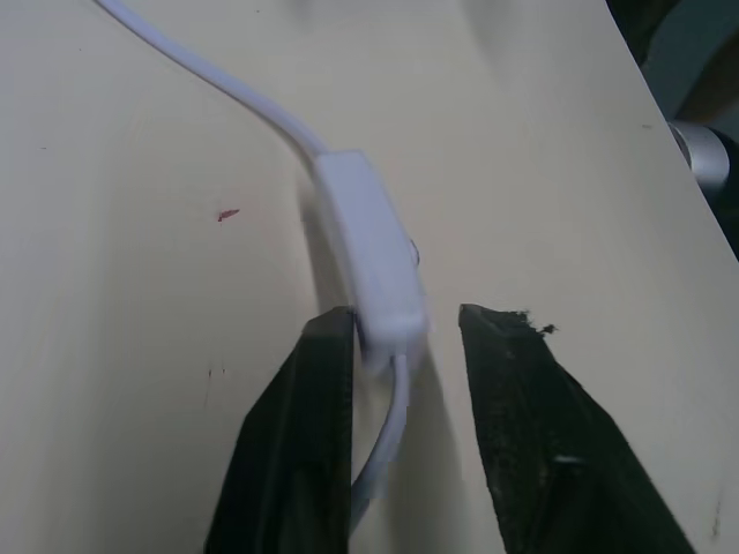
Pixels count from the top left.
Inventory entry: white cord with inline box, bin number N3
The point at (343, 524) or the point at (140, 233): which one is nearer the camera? point at (343, 524)
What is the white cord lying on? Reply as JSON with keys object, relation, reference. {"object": "white cord", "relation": "on", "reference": "pale flat surface"}
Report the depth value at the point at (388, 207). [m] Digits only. 0.107
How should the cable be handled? Gently, without yanking or kinking it.
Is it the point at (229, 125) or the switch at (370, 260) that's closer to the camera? switch at (370, 260)
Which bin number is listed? The listed bin number is N3.
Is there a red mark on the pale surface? Yes, there is a small red mark on it.
